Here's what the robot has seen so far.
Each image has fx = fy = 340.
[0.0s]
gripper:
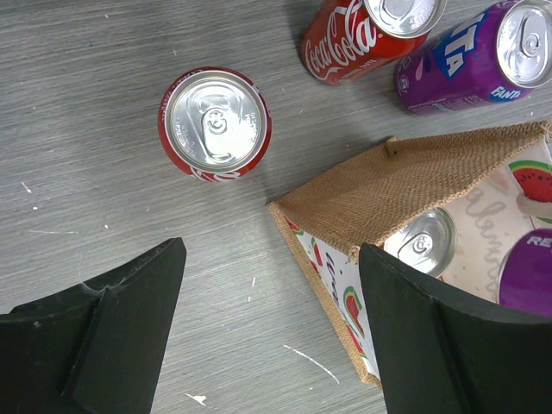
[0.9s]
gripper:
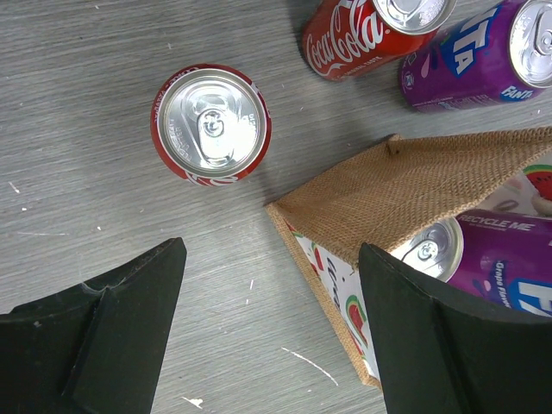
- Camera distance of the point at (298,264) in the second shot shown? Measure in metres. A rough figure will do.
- about 0.31 m
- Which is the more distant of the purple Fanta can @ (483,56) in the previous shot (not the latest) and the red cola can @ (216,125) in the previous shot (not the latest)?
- the purple Fanta can
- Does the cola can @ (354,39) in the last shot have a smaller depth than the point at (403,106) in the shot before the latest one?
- yes
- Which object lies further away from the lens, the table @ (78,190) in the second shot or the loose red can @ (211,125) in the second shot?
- the table
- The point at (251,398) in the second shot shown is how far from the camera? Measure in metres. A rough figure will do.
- about 0.33 m
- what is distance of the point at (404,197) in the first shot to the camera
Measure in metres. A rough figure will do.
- about 0.19 m
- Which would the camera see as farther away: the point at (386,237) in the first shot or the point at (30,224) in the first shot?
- the point at (30,224) in the first shot
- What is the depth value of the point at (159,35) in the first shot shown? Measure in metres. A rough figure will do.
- about 0.27 m
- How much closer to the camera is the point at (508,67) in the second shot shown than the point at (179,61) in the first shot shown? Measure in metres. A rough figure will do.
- 0.08 m
